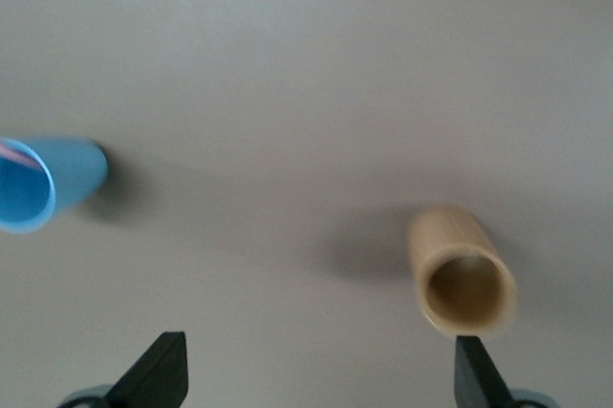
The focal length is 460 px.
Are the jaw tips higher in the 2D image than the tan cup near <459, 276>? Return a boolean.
False.
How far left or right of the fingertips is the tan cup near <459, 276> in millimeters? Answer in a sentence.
The lateral move that lines the hand up with the tan cup near <459, 276> is 123 mm to the right.
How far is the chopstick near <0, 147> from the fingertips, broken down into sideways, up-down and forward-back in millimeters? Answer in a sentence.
For the tool tip to get to the chopstick near <0, 147>, move it 297 mm to the left, 60 mm up and 244 mm forward.
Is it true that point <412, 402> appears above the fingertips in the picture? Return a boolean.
False.
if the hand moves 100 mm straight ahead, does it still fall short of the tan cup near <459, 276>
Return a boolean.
True
